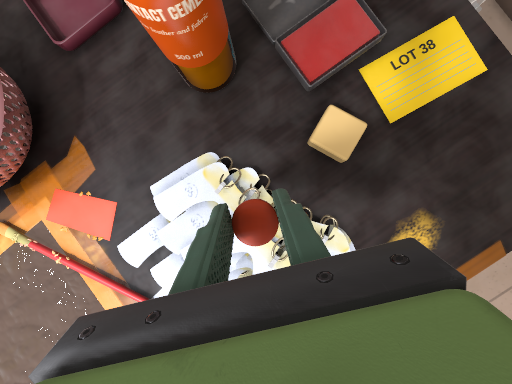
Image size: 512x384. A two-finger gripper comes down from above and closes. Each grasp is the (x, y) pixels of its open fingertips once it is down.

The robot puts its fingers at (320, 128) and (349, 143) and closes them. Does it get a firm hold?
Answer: No

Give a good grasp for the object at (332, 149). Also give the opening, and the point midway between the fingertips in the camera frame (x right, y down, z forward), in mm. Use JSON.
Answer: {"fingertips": [[308, 121], [361, 150]], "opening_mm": 72, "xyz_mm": [95, -68, 283]}

